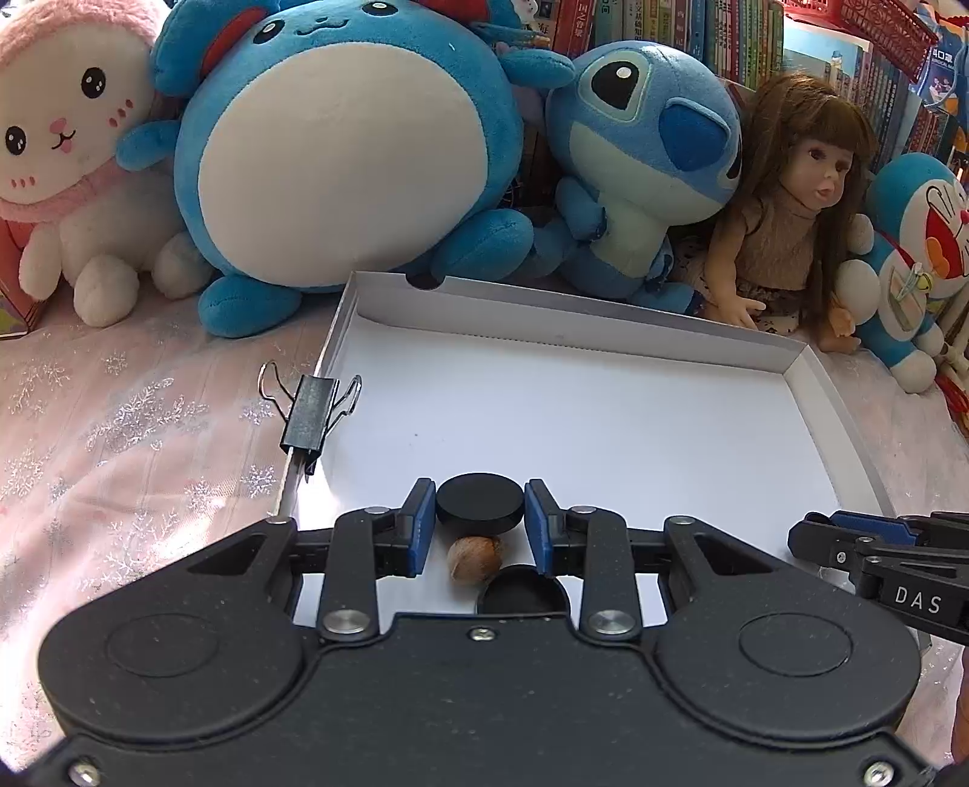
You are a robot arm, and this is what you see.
gripper opening for the brown nut - 19 millimetres
point-to-point distance the brown nut located at (474,559)–the binder clip located at (309,413) - 76 millimetres
depth at the black cap - 153 millimetres
